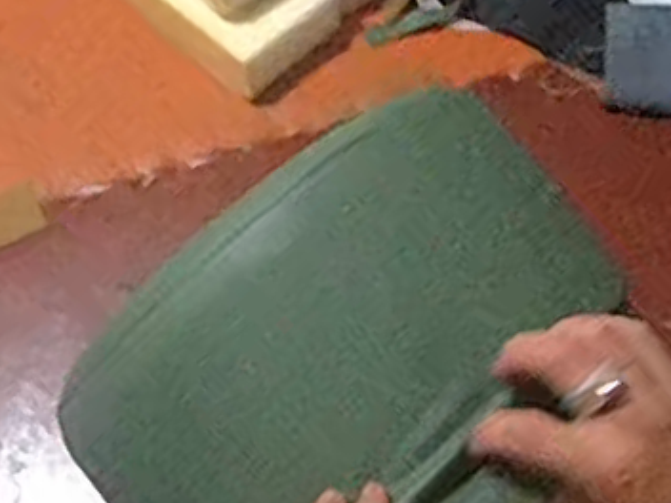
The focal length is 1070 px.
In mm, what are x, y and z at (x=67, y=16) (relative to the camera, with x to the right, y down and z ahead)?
(-265, -231, 1077)

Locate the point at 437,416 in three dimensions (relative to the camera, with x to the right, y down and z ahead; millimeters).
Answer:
(67, 109, 698)

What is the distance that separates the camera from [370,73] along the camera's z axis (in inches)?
41.44

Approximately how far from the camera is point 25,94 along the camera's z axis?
1041 mm

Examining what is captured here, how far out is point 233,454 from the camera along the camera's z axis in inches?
26.81

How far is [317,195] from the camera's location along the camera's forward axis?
71.1 cm

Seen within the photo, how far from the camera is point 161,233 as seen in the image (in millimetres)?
981

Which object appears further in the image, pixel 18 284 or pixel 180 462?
pixel 18 284

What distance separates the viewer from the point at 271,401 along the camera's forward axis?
69.5 centimetres

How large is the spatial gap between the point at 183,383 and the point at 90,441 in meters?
0.070

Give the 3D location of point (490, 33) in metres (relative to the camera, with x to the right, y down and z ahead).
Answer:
(0.150, -0.210, 1.060)

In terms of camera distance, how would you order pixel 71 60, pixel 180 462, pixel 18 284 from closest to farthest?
1. pixel 180 462
2. pixel 18 284
3. pixel 71 60

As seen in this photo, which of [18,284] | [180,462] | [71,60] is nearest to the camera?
[180,462]

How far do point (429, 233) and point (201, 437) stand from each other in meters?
0.200

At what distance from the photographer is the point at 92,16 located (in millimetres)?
1076

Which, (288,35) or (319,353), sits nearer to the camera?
(319,353)

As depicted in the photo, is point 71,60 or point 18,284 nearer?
point 18,284

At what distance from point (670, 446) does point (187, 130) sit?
25.48 inches

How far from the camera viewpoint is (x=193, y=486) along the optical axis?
67.2cm

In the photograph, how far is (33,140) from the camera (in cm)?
102.1

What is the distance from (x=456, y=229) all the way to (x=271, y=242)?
122 millimetres

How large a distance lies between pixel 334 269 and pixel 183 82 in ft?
1.343

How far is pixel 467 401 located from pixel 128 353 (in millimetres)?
223
